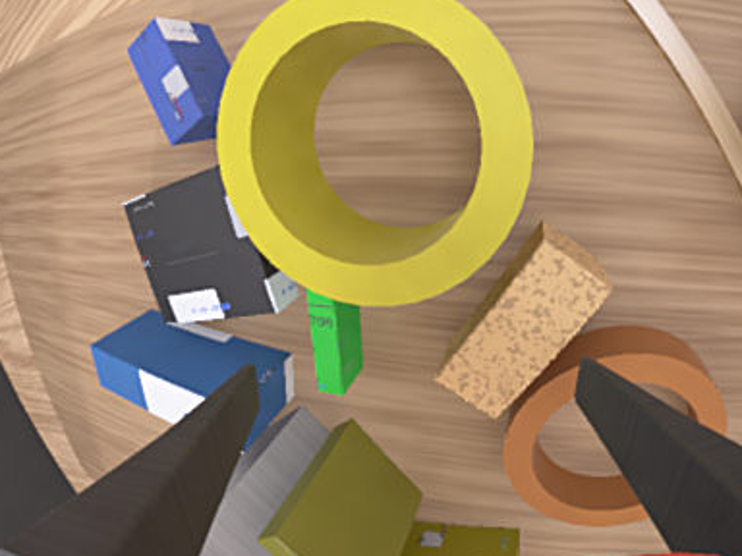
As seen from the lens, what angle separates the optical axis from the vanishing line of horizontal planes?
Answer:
about 61°
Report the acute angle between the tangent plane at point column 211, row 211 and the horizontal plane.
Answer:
about 0°
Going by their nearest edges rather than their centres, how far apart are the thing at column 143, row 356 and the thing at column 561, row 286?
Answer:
about 8.3 cm
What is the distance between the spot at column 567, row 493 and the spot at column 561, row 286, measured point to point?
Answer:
about 11.5 cm
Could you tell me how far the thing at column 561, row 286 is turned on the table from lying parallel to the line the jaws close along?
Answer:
about 60°
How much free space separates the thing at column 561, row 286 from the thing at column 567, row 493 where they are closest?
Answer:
about 0.7 cm
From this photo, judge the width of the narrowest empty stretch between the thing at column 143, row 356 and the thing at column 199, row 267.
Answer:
about 0.8 cm
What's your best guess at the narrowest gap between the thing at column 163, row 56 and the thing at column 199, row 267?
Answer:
about 1.3 cm
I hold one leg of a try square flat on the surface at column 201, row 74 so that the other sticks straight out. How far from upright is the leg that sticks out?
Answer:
about 90°
